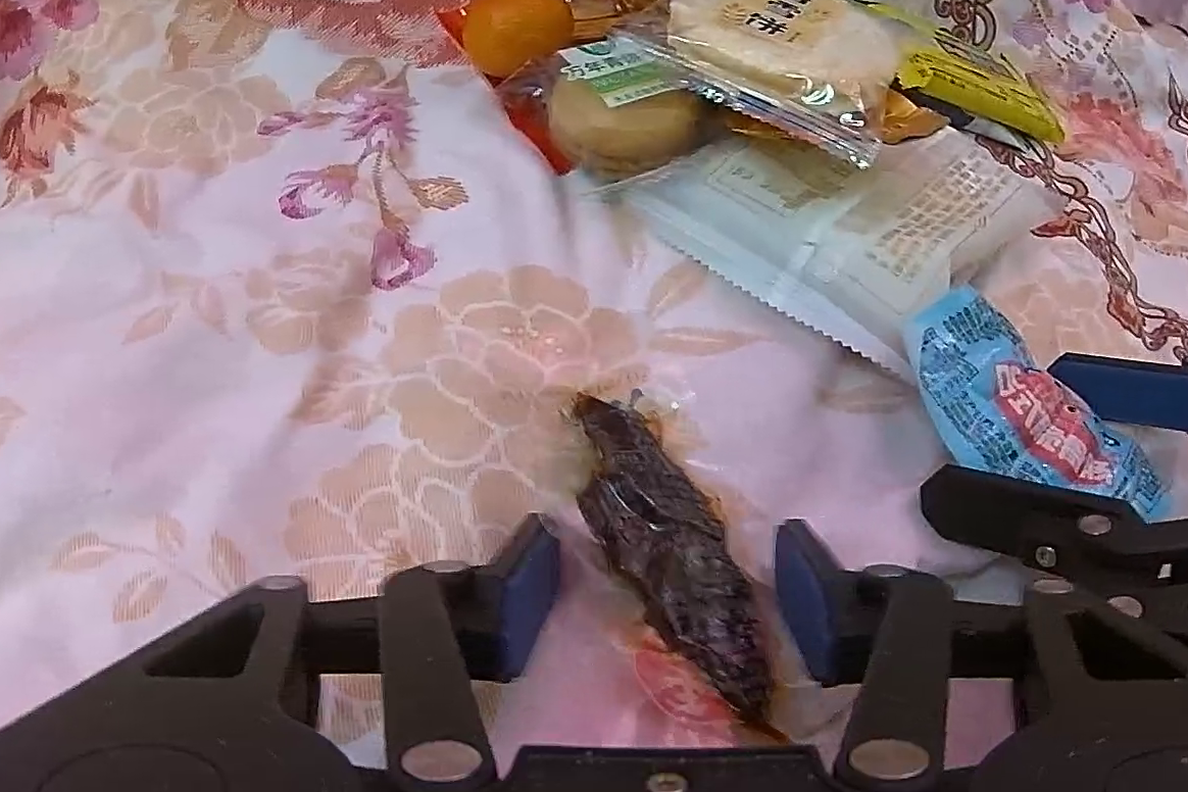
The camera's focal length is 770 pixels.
- Does the small orange at (516, 28) fail to be nearer the camera than the dark dried-meat snack?
- yes
- In standard image coordinates, where y grows downward, which of the dark dried-meat snack or the small orange at (516, 28) has the larger y value?
- the dark dried-meat snack
- If two balls were rolled at equal speed straight from the camera, one to the dark dried-meat snack and one to the small orange at (516, 28), which object would be hit first, the dark dried-meat snack or the small orange at (516, 28)?
- the dark dried-meat snack
